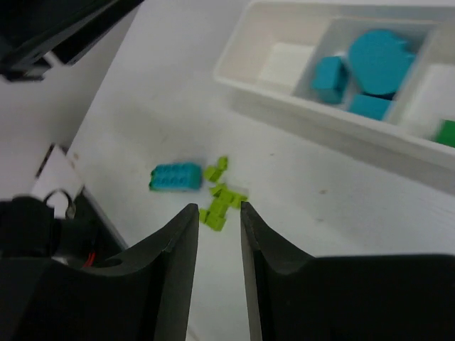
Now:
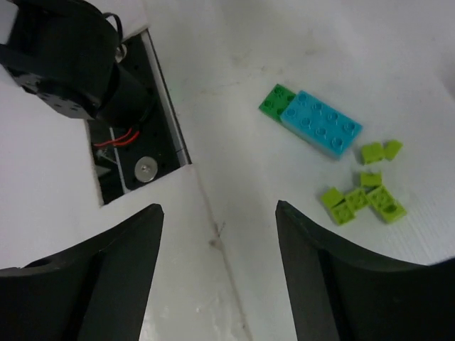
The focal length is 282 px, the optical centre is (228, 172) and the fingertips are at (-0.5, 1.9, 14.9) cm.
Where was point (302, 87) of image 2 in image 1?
[167, 161]
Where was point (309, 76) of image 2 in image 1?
[168, 153]
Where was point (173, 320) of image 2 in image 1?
out of view
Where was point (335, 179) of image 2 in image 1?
[201, 202]
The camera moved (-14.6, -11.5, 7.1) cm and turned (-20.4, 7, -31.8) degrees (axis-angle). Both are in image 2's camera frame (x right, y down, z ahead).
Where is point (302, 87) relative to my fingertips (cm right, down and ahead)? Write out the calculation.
Match in image 1: (167, 161)
Lens distortion: small
With the camera's turn undone = (167, 161) rotated by (20.4, -7, 31.8) degrees = (170, 11)
Disparity in x = 170 - 302 = -132 px
Pixels from centre = 170 - 228 = -58 px
Depth = (focal length * move right - pixels from centre * move ahead) / disparity = (282 * (-14.6) - (-58) * 7.1) / (-132) = (-4117.2 - (-411.8)) / (-132) = -3705.4 / (-132) = 28.1 cm
Right of the camera = (x - centre x) * depth / focal length = (302 - 228) * 28.1 / 282 = 7.4 cm
Down from the camera = (y - centre y) * depth / focal length = (87 - 172) * 28.1 / 282 = -8.5 cm
Offset = (right, down, depth) - fingertips = (7.4, -8.5, 28.1) - (-0.5, 1.9, 14.9) = (7.9, -10.4, 13.2) cm
Between the fingers? no
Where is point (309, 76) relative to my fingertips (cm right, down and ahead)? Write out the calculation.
Match in image 1: (168, 153)
Lens distortion: small
With the camera's turn undone = (168, 153) rotated by (20.4, -7, 31.8) degrees = (175, 3)
Disparity in x = 175 - 309 = -134 px
Pixels from centre = 175 - 228 = -53 px
Depth = (focal length * move right - pixels from centre * move ahead) / disparity = (282 * (-14.6) - (-53) * 7.1) / (-134) = (-4117.2 - (-376.3)) / (-134) = -3740.9 / (-134) = 27.9 cm
Right of the camera = (x - centre x) * depth / focal length = (309 - 228) * 27.9 / 282 = 8.0 cm
Down from the camera = (y - centre y) * depth / focal length = (76 - 172) * 27.9 / 282 = -9.5 cm
Offset = (right, down, depth) - fingertips = (8.0, -9.5, 27.9) - (-0.5, 1.9, 14.9) = (8.5, -11.4, 13.0) cm
Between the fingers? no
